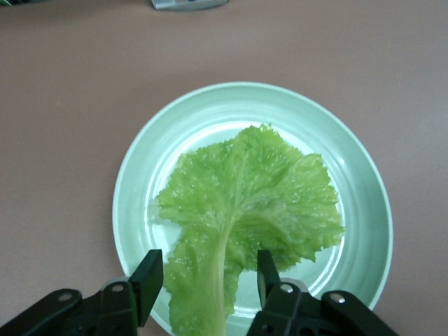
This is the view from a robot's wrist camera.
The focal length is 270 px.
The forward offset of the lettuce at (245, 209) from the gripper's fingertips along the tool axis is 1 inch.
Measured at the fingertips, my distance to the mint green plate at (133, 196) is 3 inches.
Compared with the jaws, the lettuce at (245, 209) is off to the right.
